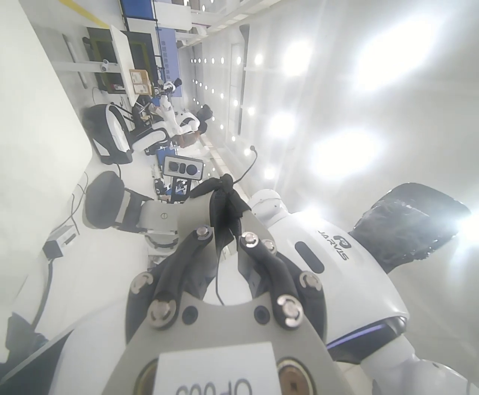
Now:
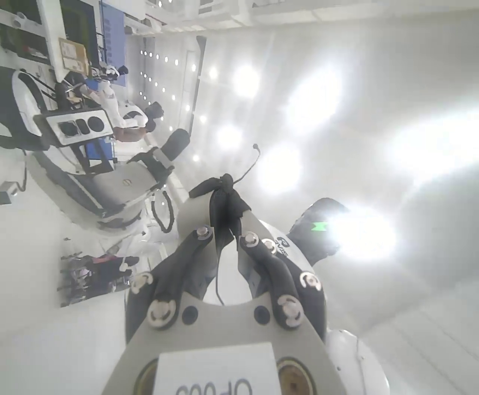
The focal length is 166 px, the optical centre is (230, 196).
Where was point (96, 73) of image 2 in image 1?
[158, 91]
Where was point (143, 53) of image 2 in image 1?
[193, 61]
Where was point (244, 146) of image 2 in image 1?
[297, 132]
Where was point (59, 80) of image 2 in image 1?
[132, 104]
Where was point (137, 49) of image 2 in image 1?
[188, 59]
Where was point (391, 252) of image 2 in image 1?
out of view
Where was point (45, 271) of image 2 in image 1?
[138, 255]
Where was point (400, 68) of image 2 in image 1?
out of view
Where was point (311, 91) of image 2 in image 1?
[387, 45]
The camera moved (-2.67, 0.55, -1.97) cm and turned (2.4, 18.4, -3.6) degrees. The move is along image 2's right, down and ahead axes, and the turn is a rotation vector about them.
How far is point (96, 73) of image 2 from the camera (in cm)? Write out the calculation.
In image 1: (158, 91)
Lens distortion: small
Corrected for the turn = (158, 91) rotated by (-2.4, -18.4, 3.6) degrees = (94, 72)
Parallax in x = 94 - 96 = -2 px, too small to triangulate
Depth: about 185.4 cm
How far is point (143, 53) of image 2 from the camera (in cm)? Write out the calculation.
In image 1: (193, 61)
Lens distortion: small
Corrected for the turn = (193, 61) rotated by (-2.4, -18.4, 3.6) degrees = (143, 52)
Parallax in y = 52 - 53 = -1 px, too small to triangulate
Depth: about 612.2 cm
